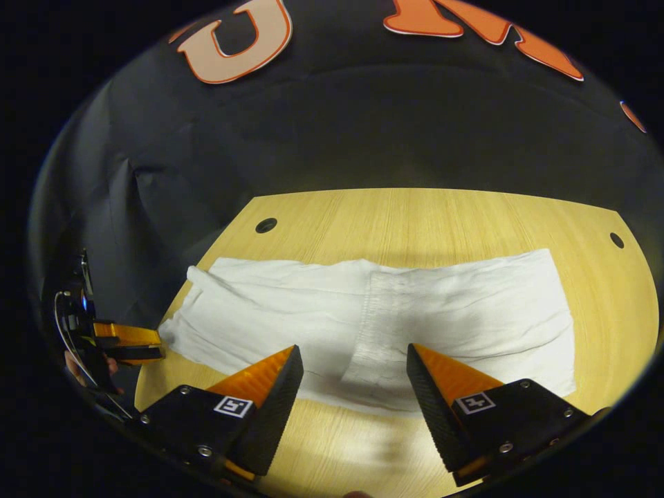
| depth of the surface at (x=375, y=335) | 9.0 inches |
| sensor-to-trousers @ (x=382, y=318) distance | 9.4 inches |
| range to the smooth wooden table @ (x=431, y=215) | 15.7 inches |
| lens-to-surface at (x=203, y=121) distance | 15.2 inches |
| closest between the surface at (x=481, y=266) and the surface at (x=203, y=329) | the surface at (x=481, y=266) |
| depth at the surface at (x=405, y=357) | 7.9 inches |
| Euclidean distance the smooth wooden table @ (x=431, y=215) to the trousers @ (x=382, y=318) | 10.6 inches |
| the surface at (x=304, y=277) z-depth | 14.2 inches |
